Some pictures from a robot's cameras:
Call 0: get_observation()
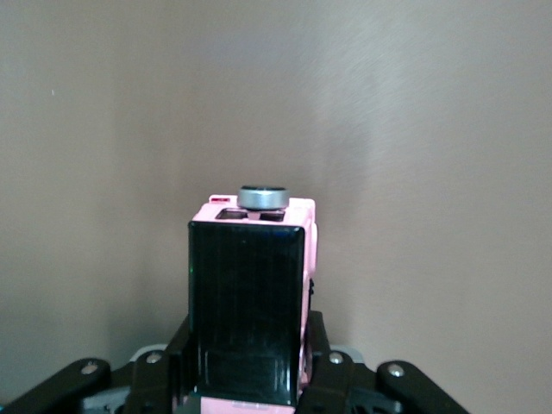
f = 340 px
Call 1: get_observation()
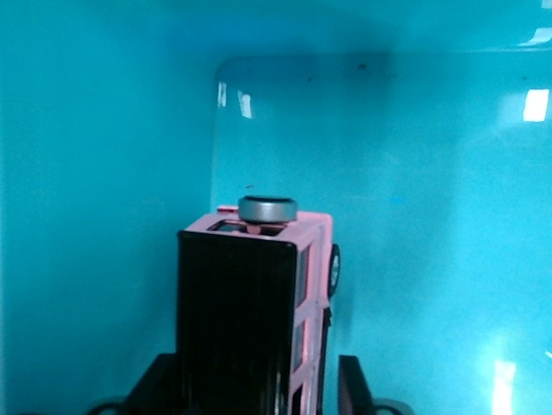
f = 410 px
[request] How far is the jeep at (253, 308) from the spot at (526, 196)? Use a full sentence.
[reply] The 3D distance between the jeep at (253, 308) and the spot at (526, 196) comes to 118 mm.
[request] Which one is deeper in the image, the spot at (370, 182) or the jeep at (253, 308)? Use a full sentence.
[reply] Of the jeep at (253, 308) and the spot at (370, 182), the camera is farther from the spot at (370, 182).
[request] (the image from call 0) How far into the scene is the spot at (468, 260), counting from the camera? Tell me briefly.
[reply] The depth of the spot at (468, 260) is 175 mm.
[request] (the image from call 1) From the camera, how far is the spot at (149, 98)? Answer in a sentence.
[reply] The distance from the camera to the spot at (149, 98) comes out to 152 mm.
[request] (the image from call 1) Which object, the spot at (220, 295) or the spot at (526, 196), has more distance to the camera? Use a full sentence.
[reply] When the spot at (220, 295) and the spot at (526, 196) are compared by camera distance, the farther is the spot at (526, 196).
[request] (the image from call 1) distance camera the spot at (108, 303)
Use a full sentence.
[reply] The spot at (108, 303) lies at roughly 138 mm from the camera.
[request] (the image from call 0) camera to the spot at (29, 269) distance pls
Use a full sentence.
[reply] The distance from the camera to the spot at (29, 269) is 188 mm.
